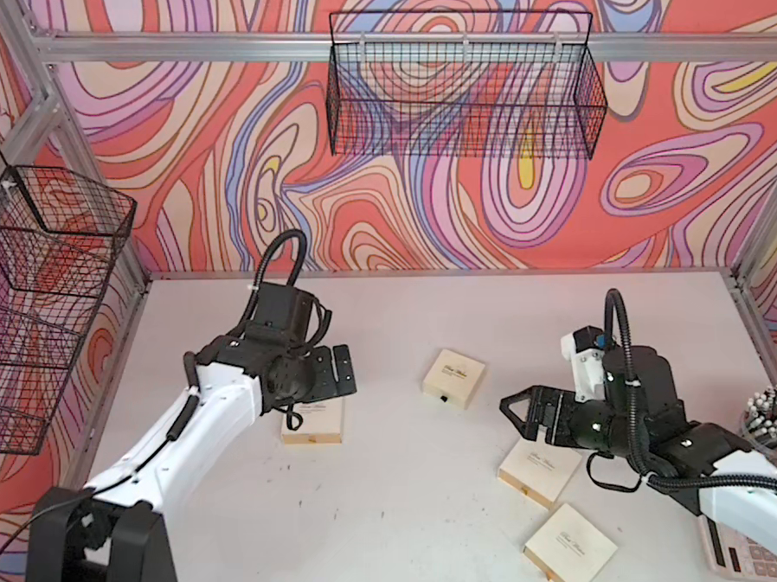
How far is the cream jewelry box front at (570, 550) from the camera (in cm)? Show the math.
Real size ≈ 9.5 cm
Opposite edges: (547, 575), (594, 525)
Apparent size = √((594 - 547)² + (575 - 525)²) = 69 px
Focal length ≈ 630 px
Depth = focal length × real size / apparent size = 630 × 9.5 / 69 = 86.7 cm
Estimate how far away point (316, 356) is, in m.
0.80
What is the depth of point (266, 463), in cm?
96.6
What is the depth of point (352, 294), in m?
1.24
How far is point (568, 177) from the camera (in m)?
1.11
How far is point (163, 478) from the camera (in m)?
0.48
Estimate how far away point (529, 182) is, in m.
1.12
